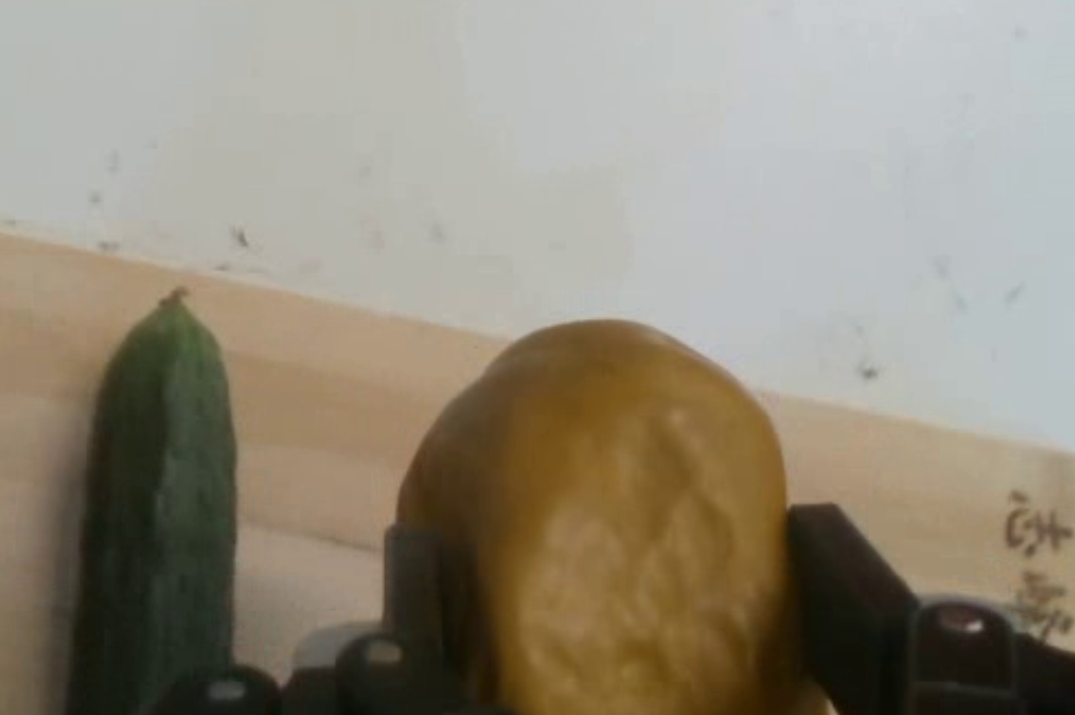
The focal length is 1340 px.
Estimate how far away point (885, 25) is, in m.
0.451
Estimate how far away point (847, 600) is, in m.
0.154
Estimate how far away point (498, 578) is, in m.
0.159
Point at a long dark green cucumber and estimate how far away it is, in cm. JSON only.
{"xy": [161, 471], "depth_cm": 31.9}
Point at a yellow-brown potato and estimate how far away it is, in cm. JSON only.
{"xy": [600, 482], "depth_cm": 16.3}
